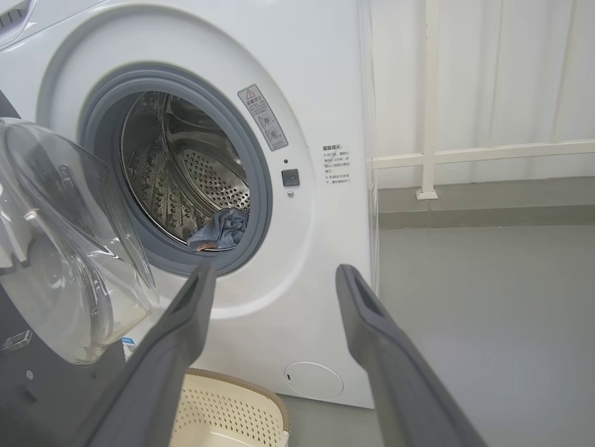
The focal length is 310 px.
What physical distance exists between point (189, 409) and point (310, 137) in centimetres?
51.3

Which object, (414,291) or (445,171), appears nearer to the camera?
(414,291)

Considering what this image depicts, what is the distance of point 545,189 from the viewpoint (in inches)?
45.51

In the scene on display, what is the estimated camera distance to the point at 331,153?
1.145 ft

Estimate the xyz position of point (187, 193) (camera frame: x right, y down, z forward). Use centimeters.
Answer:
(-28.5, -7.7, 75.6)

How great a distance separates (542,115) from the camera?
3.420 ft

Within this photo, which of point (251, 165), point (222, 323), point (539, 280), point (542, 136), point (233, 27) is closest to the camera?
point (233, 27)

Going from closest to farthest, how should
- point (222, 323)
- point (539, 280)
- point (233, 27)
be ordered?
1. point (233, 27)
2. point (222, 323)
3. point (539, 280)

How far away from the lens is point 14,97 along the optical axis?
39.1 centimetres

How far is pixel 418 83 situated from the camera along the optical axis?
103.8 cm

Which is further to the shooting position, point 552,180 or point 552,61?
point 552,180

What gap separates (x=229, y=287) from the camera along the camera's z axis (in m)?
0.503

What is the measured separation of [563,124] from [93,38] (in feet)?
4.309

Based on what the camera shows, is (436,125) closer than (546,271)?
No

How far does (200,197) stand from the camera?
2.592 ft

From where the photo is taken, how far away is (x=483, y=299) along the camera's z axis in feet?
2.542

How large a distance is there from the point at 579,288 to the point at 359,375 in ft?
2.068

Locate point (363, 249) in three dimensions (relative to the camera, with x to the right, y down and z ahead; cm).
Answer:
(8.0, 3.3, 39.0)

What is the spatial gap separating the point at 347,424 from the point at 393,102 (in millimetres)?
968

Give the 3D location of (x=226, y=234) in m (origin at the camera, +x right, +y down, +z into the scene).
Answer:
(-0.143, 0.023, 0.595)

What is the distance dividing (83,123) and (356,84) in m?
0.382

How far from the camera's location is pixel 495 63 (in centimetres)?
99.8

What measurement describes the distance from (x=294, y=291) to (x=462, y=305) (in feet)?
1.703
